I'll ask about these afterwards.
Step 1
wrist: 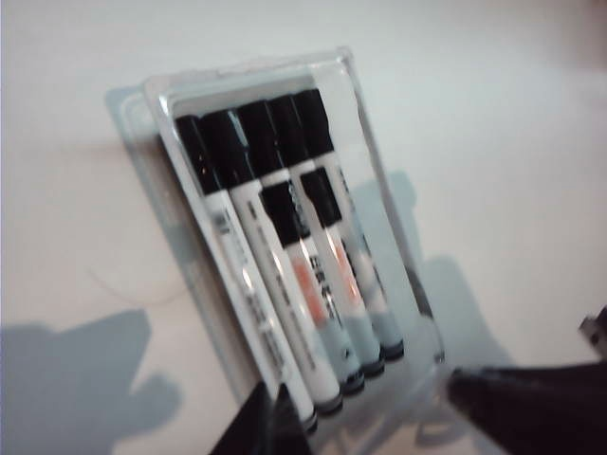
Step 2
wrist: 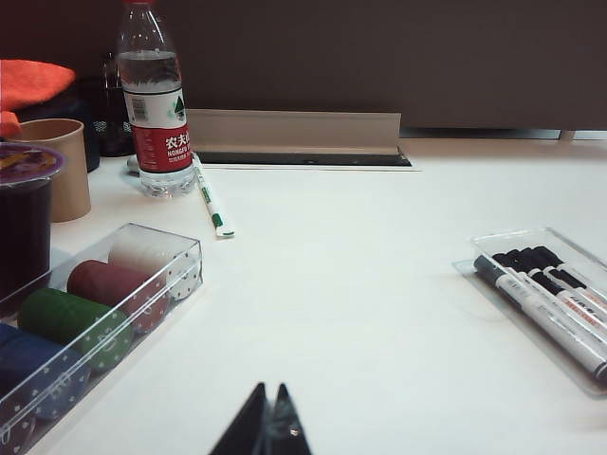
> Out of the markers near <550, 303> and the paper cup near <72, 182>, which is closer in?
Looking at the markers near <550, 303> and the paper cup near <72, 182>, what sits nearer the lens is the markers.
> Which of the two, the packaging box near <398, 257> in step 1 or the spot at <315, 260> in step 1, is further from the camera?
Of the packaging box near <398, 257> in step 1 and the spot at <315, 260> in step 1, the one sitting further away is the packaging box near <398, 257> in step 1.
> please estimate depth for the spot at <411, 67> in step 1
The z-distance from the camera to the spot at <411, 67> in step 1 is 274 mm.
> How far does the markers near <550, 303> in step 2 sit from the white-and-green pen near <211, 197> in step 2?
As the crow flies, the white-and-green pen near <211, 197> in step 2 to the markers near <550, 303> in step 2 is 369 mm.
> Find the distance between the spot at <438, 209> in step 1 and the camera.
The scene depth at the spot at <438, 209> in step 1 is 279 mm.
